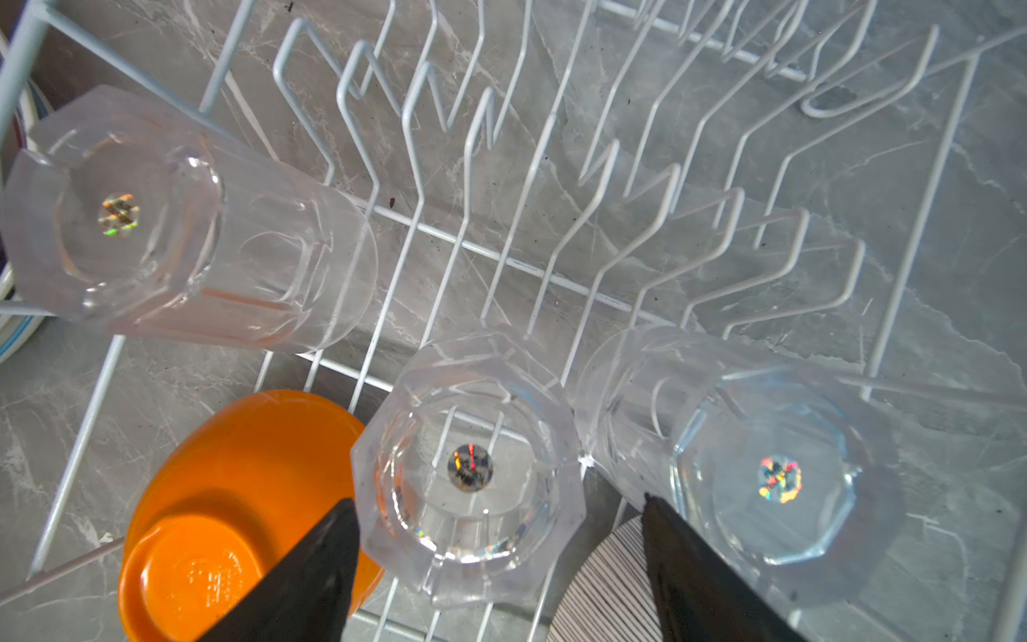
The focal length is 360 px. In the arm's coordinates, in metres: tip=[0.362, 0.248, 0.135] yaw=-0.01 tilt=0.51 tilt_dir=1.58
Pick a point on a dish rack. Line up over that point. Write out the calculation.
Dish rack: at (750, 34)
Going straight down, the gripper lands at: (497, 501)
Offset right in the picture ≈ 0.158 m
Offset up in the picture ≈ 0.216 m
Picture right, in the arm's axes = (cos(yaw), sin(yaw)) = (cos(-0.01), sin(-0.01)) = (1.000, -0.010)
Picture up, in the arm's axes = (-sin(yaw), cos(yaw)) = (0.010, 1.000)
Move = offset right · picture right + offset up · picture up = 0.158 · (1.000, -0.010) + 0.216 · (0.010, 1.000) = (0.160, 0.214) m
Goal = tip + move = (0.362, 0.248) + (0.160, 0.214) = (0.522, 0.462) m
Distance to move = √(0.160² + 0.214²) = 0.267 m
Lined up before moving (within 0.02 m)? 0.267 ≥ 0.02, so no
